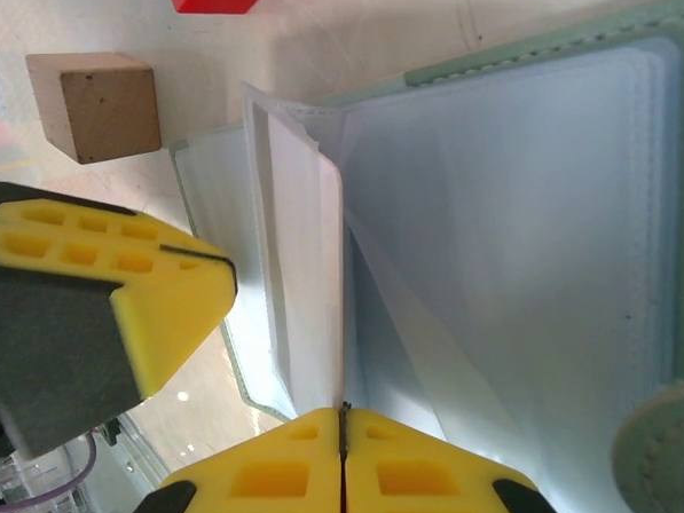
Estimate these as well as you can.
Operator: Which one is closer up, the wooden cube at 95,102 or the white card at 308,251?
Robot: The white card
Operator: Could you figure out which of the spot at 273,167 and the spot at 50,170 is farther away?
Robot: The spot at 50,170
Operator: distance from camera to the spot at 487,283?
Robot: ~9.2 centimetres
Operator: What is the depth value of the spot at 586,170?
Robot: ~7.3 centimetres
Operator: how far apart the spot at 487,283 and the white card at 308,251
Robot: ~3.7 centimetres
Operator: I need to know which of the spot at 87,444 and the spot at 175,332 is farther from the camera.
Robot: The spot at 87,444
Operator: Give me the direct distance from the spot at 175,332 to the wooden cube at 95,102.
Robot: ~8.2 centimetres
